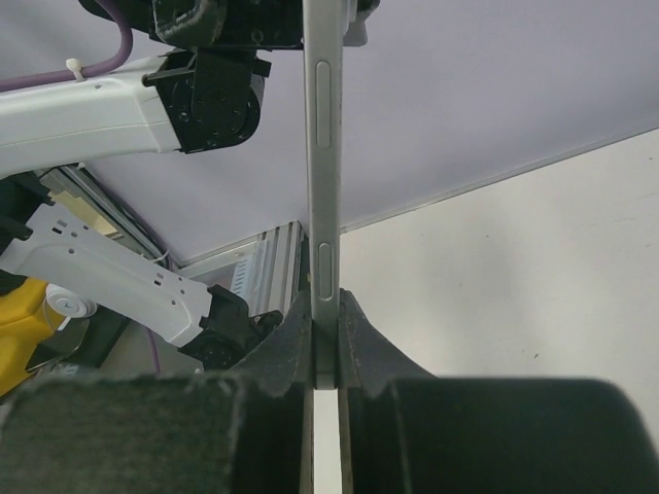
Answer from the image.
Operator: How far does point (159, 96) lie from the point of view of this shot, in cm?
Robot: ~26.4cm
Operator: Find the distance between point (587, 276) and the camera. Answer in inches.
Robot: ~17.9in
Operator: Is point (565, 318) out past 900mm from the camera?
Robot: no
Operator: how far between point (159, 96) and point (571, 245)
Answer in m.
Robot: ~0.476m
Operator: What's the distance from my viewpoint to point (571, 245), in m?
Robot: ~0.488m
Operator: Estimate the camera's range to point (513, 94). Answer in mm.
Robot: ~594mm
